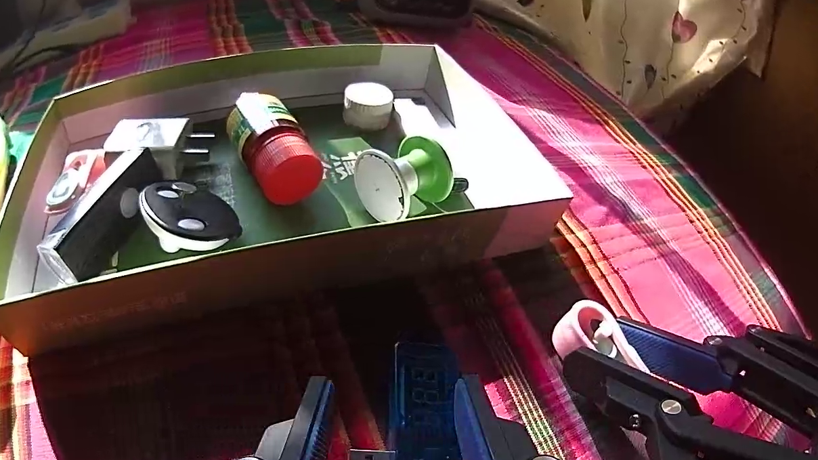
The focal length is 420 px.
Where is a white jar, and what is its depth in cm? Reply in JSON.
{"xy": [368, 103], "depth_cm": 21.1}
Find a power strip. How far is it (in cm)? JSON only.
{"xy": [80, 23], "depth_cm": 26.7}
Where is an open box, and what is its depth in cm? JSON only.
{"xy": [258, 286], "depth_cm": 13.9}
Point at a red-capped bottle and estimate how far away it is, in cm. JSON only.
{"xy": [273, 143], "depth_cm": 16.4}
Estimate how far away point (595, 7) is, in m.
0.441
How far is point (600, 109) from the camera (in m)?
0.320
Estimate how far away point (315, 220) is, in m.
0.180
